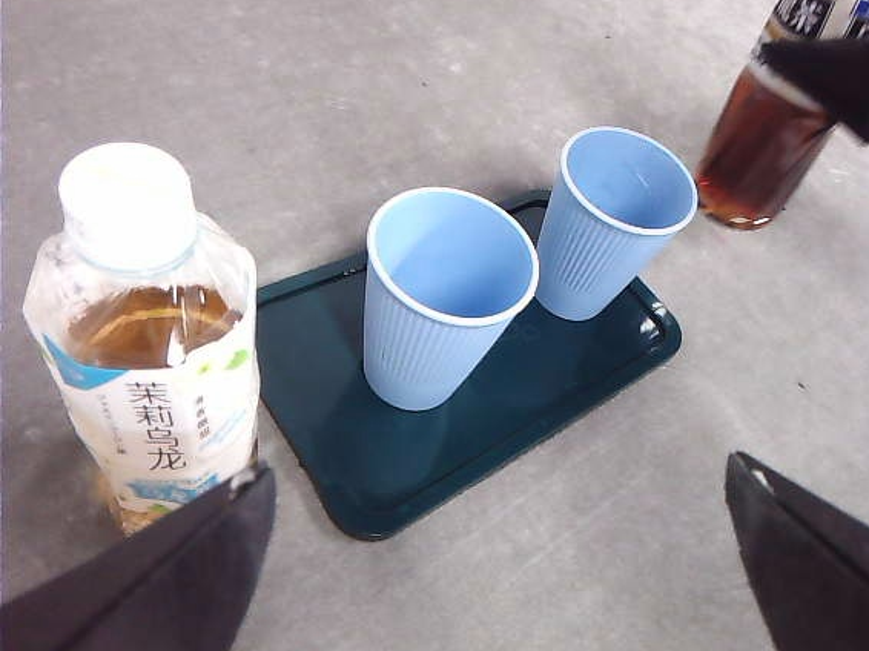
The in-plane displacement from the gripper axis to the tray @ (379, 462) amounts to 6.7 centimeters left and 13.7 centimeters down.
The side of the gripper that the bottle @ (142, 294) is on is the left.
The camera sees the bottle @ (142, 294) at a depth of 19.2 centimeters.
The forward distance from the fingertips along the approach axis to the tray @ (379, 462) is 21.6 centimeters.
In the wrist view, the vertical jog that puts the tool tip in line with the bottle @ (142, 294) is 0.8 centimeters up.
